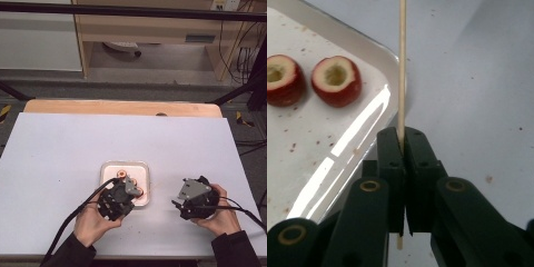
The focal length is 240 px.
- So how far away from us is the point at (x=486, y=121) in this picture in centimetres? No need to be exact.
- 16 cm.
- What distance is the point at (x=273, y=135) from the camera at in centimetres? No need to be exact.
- 15 cm.
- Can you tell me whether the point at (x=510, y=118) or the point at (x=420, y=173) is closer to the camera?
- The point at (x=420, y=173).
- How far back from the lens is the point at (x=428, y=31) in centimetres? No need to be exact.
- 18 cm.
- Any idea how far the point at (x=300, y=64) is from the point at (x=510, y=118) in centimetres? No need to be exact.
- 14 cm.
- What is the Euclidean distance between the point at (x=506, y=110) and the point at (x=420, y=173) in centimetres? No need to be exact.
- 11 cm.
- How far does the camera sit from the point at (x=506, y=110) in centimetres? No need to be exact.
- 17 cm.
